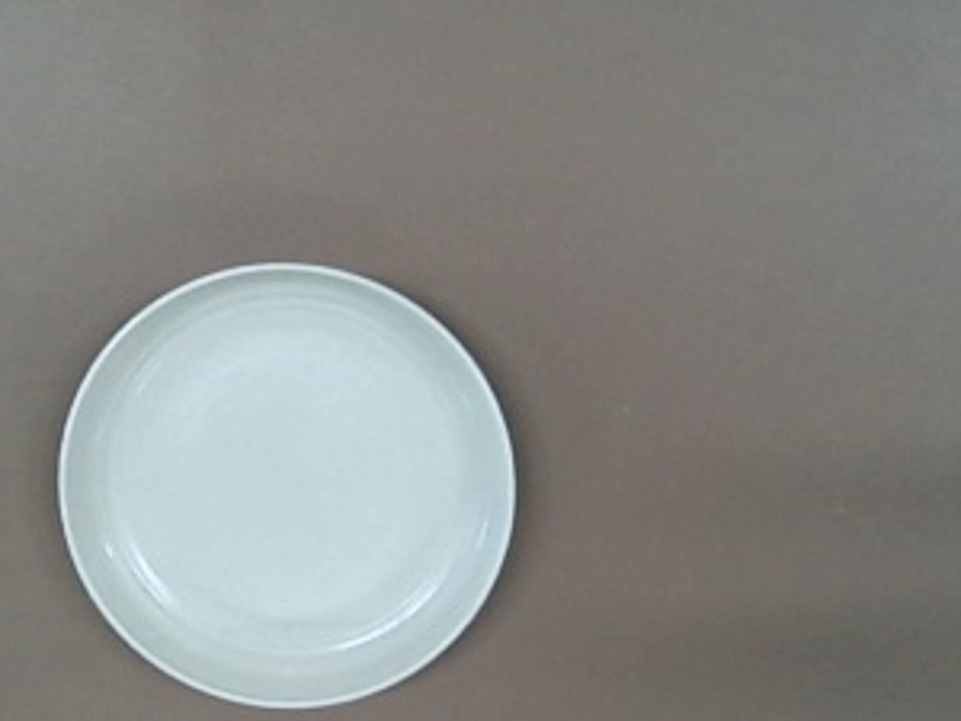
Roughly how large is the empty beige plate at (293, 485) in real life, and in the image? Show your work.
Physical size ≈ 20.0 cm
Opposite edges: (59, 487), (517, 487)
Size in the image = 517 − 59 = 458 px
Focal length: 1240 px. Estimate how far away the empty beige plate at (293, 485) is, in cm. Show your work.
Distance from the camera = focal length × physical size / size in the image = 1240 × 20.0 / 458 = 54.1 cm
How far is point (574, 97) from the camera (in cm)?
53.1
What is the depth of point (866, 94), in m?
0.528
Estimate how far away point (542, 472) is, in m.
0.559
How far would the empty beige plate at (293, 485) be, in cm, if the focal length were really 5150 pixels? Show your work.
Distance from the camera = focal length × physical size / size in the image = 5150 × 20.0 / 458 = 224.9 cm
